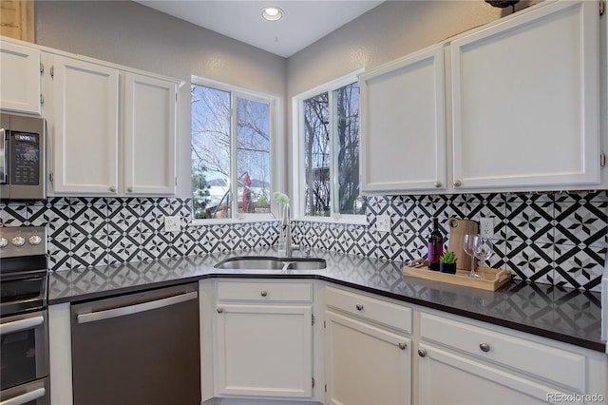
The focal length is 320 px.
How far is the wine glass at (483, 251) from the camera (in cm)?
154.8
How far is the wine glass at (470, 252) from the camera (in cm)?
156.4
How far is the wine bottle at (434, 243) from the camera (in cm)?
180.2
